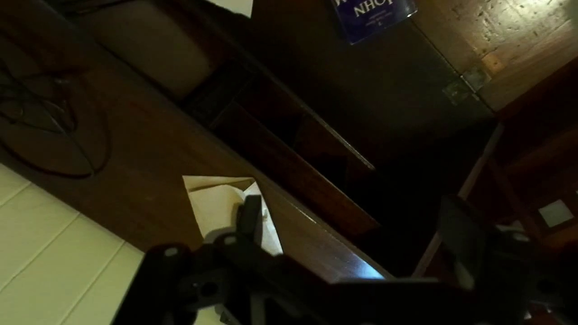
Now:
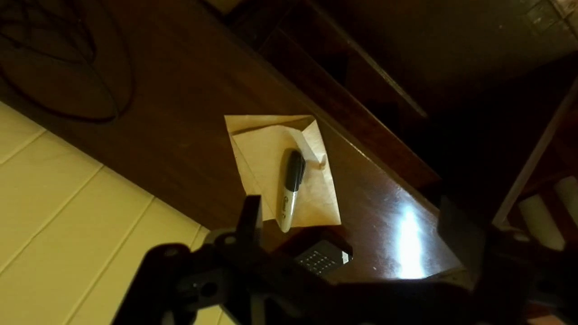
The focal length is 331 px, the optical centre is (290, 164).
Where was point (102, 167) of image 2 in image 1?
[79, 214]
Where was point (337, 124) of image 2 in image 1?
[274, 185]
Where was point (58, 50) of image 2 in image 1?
[46, 121]
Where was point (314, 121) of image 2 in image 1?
[255, 182]
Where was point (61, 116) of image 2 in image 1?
[45, 172]
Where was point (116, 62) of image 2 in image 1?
[93, 132]
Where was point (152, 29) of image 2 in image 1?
[123, 110]
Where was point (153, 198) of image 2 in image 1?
[124, 242]
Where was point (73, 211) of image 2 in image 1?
[49, 255]
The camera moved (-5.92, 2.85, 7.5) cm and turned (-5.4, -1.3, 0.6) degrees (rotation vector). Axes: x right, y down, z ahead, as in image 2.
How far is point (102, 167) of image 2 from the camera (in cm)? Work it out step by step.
In image 1: (79, 214)
Lens distortion: small
Without the rotation = (79, 214) rotated by (5.4, 1.3, -0.6) degrees = (92, 184)
Disparity in y = 184 - 167 = 17 px
Pixels from centre = 184 - 164 = 20 px
Depth = (focal length * move down - pixels from centre * move ahead) / disparity = (331 * 2.85 - 20 * 7.5) / 17 = (943.35 - 150) / 17 = 793.35 / 17 = 46.7 cm
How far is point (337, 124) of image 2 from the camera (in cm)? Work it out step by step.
In image 1: (274, 185)
Lens distortion: small
Without the rotation = (274, 185) rotated by (5.4, 1.3, -0.6) degrees = (282, 154)
Disparity in x = 282 - 337 = -55 px
Pixels from centre = 282 - 290 = -8 px
Depth = (focal length * move right - pixels from centre * move ahead) / disparity = (331 * (-5.92) - (-8) * 7.5) / (-55) = (-1959.52 - (-60)) / (-55) = -1899.52 / (-55) = 34.5 cm
